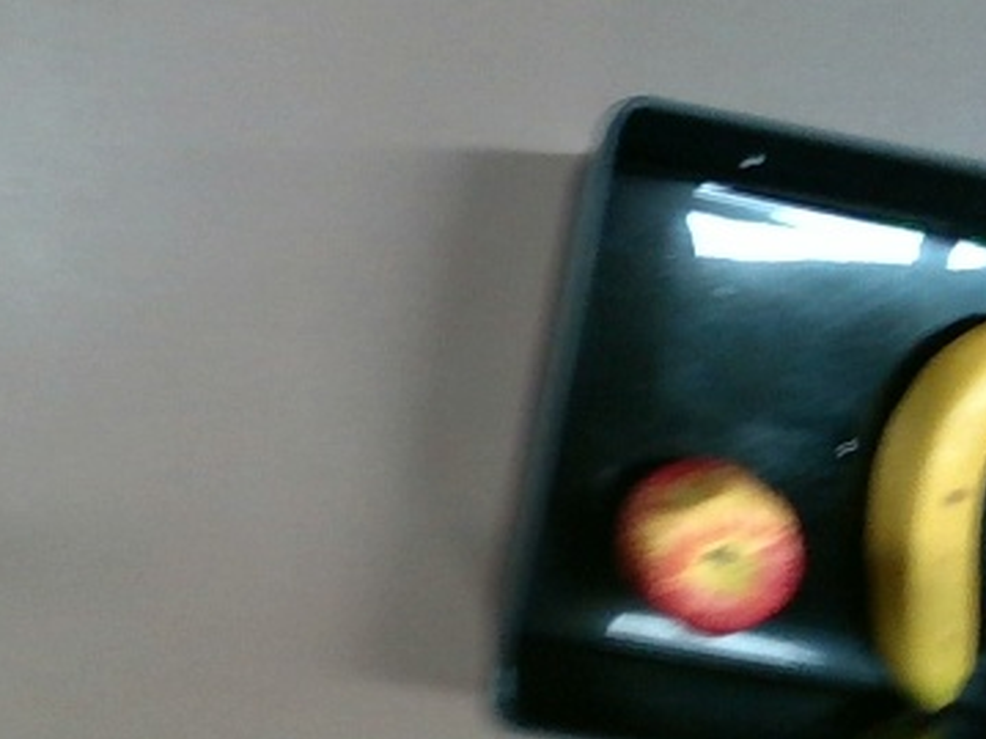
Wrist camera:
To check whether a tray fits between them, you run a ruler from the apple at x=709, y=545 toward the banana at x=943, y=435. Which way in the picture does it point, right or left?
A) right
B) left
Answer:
A)
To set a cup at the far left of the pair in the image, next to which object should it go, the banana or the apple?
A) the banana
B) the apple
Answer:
B)
